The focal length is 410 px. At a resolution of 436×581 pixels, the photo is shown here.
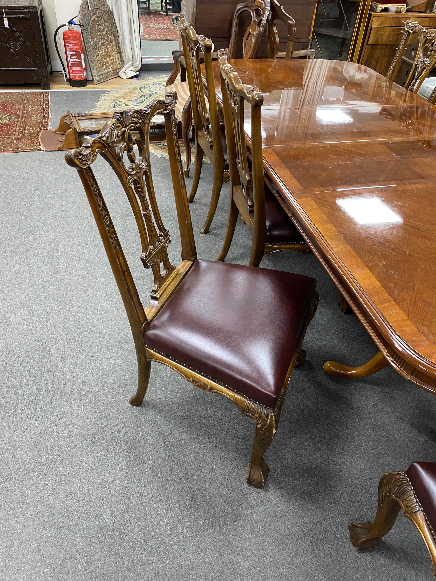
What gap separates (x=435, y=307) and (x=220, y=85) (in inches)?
63.9

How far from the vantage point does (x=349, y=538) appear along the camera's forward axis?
116cm

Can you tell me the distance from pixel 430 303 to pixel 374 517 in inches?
27.4

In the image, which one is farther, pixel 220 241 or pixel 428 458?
pixel 220 241

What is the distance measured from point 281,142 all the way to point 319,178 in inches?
12.4

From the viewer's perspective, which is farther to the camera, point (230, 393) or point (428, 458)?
point (428, 458)

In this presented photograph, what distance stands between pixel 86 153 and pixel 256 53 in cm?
286

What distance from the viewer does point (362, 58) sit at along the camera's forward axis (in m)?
3.64

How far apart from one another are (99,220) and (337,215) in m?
0.65

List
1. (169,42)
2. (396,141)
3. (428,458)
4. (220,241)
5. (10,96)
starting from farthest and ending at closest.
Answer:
(169,42), (10,96), (220,241), (396,141), (428,458)

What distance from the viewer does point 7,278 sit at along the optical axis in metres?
1.93

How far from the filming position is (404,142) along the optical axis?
160cm

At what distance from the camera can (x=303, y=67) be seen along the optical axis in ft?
7.84

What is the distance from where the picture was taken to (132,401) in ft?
4.74

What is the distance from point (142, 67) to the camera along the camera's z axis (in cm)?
445

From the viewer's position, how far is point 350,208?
1190mm

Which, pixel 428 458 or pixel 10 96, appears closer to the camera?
pixel 428 458

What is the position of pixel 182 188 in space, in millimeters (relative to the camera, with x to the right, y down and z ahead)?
(-109, -312, 1248)

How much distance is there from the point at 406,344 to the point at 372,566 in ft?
2.35

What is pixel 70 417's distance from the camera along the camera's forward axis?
1.42 meters

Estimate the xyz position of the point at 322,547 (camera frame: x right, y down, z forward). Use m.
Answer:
(0.29, 0.72, 1.15)

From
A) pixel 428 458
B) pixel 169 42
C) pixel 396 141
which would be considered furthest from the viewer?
pixel 169 42

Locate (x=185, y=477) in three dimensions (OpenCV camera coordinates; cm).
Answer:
(-10, 59, 128)
